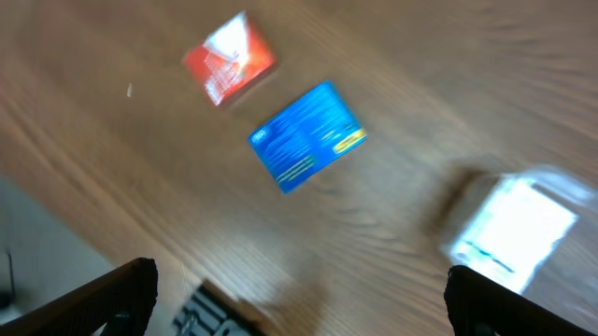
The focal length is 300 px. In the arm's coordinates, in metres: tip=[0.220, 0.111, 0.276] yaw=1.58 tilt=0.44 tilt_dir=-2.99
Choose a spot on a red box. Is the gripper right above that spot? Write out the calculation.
Red box: pixel (225, 63)
Spot straight below the gripper: (314, 191)
Error right in the image ≈ -0.104 m
Error up in the image ≈ 0.149 m
Image right, in the arm's axes = (cos(yaw), sin(yaw)) = (cos(1.58), sin(1.58)) = (-0.009, 1.000)
Image up, in the arm's axes = (-sin(yaw), cos(yaw)) = (-1.000, -0.009)
Move = error right × image right + error up × image up = -0.104 × (-0.009, 1.000) + 0.149 × (-1.000, -0.009) = (-0.148, -0.105) m
Goal = tip + move = (0.220, 0.111) + (-0.148, -0.105) = (0.072, 0.006) m
Length of the move = √((-0.148)² + (-0.105)²) = 0.181 m
Lined up (within 0.02 m)? 0.181 ≥ 0.02, so no
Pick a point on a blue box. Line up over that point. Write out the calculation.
Blue box: pixel (314, 131)
Spot straight below the gripper: (314, 191)
Error right in the image ≈ 0.000 m
Error up in the image ≈ 0.072 m
Image right, in the arm's axes = (cos(yaw), sin(yaw)) = (cos(1.58), sin(1.58)) = (-0.009, 1.000)
Image up, in the arm's axes = (-sin(yaw), cos(yaw)) = (-1.000, -0.009)
Move = error right × image right + error up × image up = 0.000 × (-0.009, 1.000) + 0.072 × (-1.000, -0.009) = (-0.072, -0.001) m
Goal = tip + move = (0.220, 0.111) + (-0.072, -0.001) = (0.148, 0.110) m
Length of the move = √((-0.072)² + (-0.001)²) = 0.072 m
Already lined up (within 0.02 m)? 0.072 ≥ 0.02, so no
